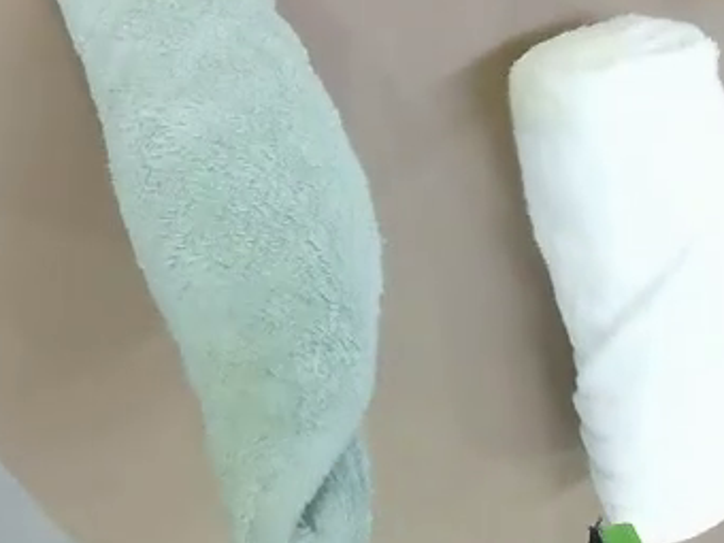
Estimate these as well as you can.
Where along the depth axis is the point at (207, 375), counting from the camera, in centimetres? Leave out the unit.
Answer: 14.5
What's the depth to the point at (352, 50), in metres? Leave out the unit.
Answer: 0.301
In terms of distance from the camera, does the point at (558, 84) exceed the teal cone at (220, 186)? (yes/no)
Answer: yes
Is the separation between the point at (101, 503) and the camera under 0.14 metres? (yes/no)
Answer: no
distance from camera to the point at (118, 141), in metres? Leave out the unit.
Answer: 0.182
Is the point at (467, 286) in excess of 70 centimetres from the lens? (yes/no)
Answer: no
